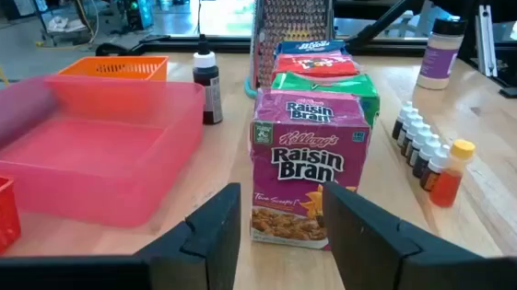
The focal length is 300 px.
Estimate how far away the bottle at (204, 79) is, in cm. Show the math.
Physical size ≈ 3.2 cm
Opposite edges: (193, 80), (218, 78)
Size in the image = √((218 - 193)² + (80 - 78)²) = 25 px
Distance = focal length · physical size / size in the image = 300 · 3.2 / 25 = 38.4 cm
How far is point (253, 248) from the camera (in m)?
0.242
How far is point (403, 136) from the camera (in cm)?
35.4
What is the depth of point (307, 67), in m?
0.250
